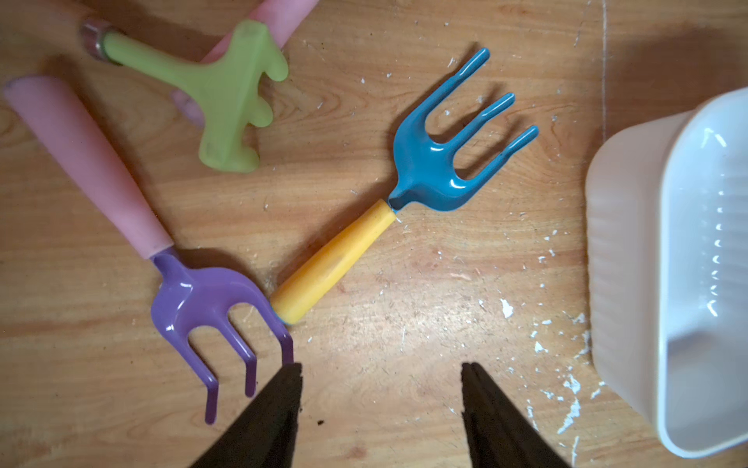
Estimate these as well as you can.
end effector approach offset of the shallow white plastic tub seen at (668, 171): 8.8 cm.
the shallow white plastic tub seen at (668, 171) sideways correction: Right: 17.0 cm.
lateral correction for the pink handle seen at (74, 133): Left.
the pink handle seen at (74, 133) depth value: 14.3 cm.
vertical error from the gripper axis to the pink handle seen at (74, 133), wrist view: Up: 6.6 cm.
